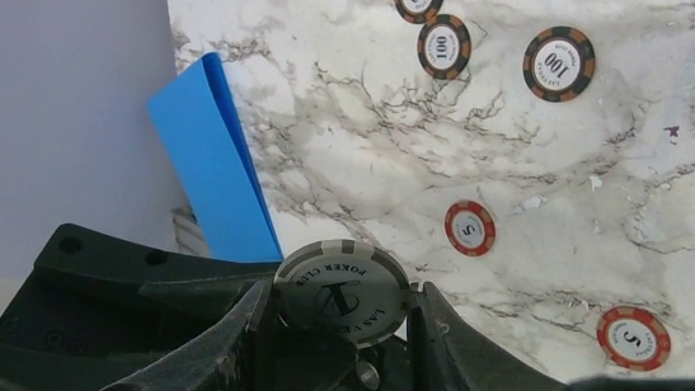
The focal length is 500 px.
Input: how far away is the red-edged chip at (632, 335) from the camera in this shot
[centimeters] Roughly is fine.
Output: The depth is 29cm.
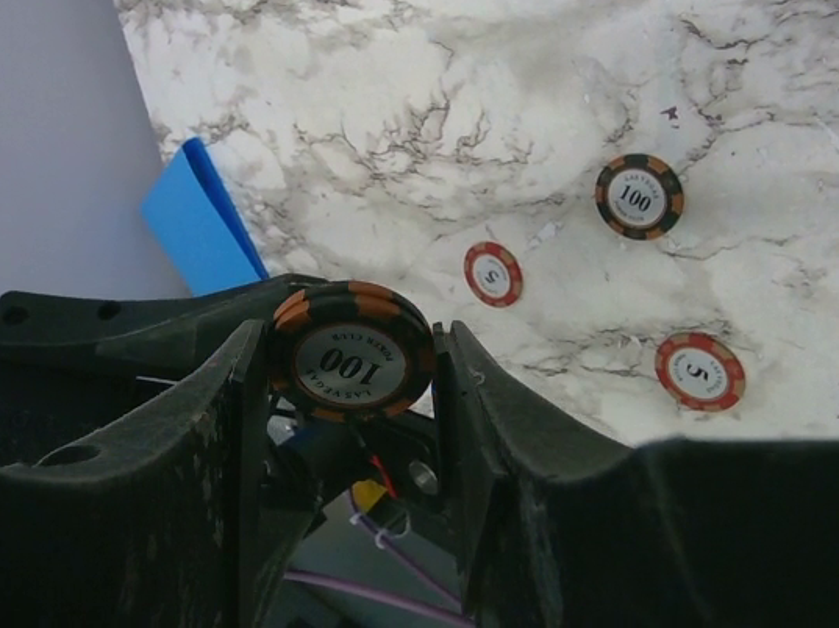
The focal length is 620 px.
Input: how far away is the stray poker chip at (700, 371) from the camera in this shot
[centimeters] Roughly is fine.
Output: The depth is 28cm.
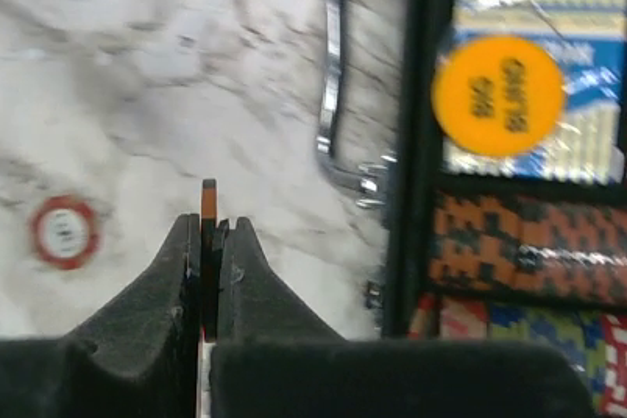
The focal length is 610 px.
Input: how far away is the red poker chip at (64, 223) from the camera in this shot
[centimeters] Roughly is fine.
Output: The depth is 33cm.
